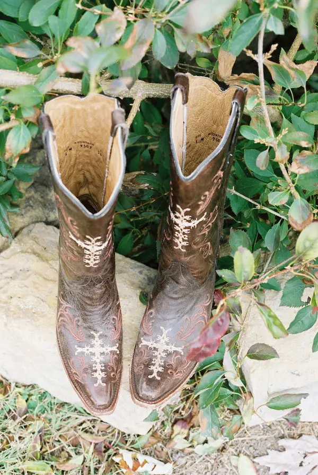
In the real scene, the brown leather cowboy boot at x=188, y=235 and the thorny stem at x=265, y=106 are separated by 17.9 cm, point to point.
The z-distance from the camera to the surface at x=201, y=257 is 84.0 cm.
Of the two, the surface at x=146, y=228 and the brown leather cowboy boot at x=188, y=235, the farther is the surface at x=146, y=228.
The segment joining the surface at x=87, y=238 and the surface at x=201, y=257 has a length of 16.4 cm.
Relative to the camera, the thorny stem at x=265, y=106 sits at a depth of 74.4 cm.
